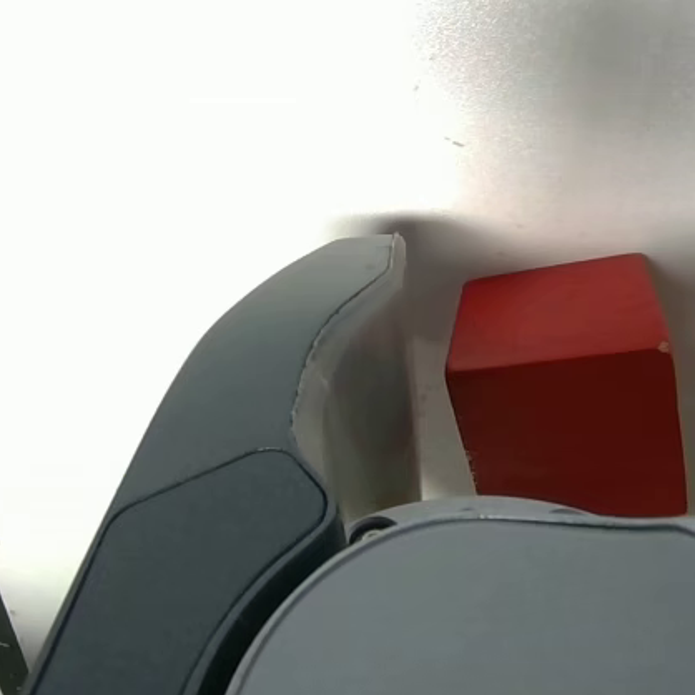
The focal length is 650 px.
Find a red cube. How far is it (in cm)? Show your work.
Pixel: (559, 363)
Edges: (454, 412), (673, 381)
Size in pixels = √((673 - 454)² + (412 - 381)²) = 221 px
Real size ≈ 3.9 cm
Depth = focal length × real size / size in pixels = 650 × 3.9 / 221 = 11.5 cm
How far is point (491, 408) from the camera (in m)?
0.122
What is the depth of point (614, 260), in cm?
14.0
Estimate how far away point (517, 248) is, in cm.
14.6
